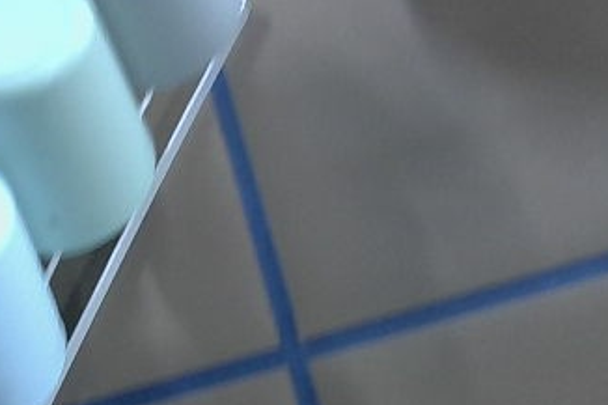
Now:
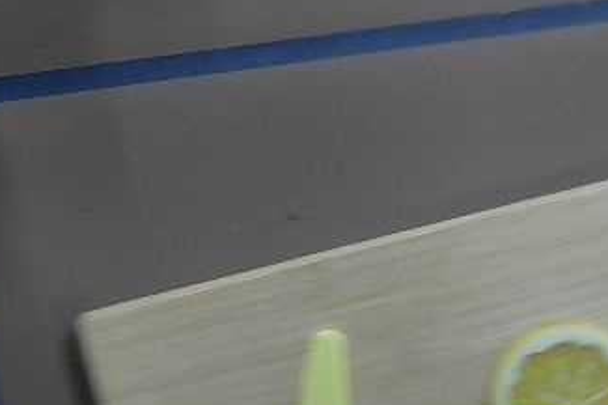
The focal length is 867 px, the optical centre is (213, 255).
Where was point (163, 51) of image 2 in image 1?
[489, 286]
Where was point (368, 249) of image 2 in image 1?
out of view
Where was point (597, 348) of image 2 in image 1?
out of view
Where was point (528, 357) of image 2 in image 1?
out of view
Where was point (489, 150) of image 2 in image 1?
out of view
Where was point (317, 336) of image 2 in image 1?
out of view
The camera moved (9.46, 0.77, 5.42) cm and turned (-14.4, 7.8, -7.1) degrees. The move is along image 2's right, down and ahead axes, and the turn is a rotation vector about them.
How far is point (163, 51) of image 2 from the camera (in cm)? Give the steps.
Same point in image 1: (489, 286)
Lens distortion: small
With the camera's turn undone = (489, 286) rotated by (14.4, -7.8, 7.1) degrees = (375, 95)
Shift in x = 375 - 163 = 212 px
Pixels from centre = 375 - 213 = 162 px
Depth = (focal length · move right - pixels from centre · move ahead) / shift = (867 · 9.46 - 162 · 5.42) / 212 = (8201.82 - 878.04) / 212 = 7323.78 / 212 = 34.5 cm
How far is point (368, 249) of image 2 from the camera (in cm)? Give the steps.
Same point in image 1: out of view, so can't triangulate
Estimated depth ≈ 34.0 cm
